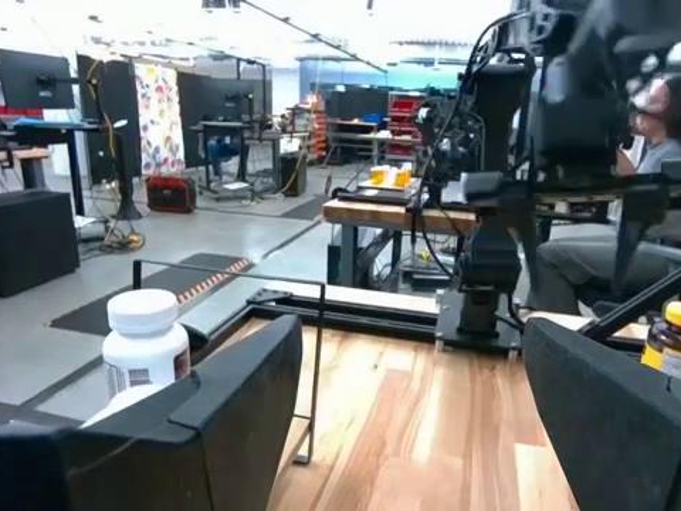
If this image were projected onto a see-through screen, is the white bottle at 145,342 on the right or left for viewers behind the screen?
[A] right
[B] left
[A] right

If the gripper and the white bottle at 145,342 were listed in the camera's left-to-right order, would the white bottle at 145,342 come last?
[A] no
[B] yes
[A] no

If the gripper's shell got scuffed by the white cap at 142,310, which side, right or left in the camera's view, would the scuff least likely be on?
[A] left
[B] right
[B] right

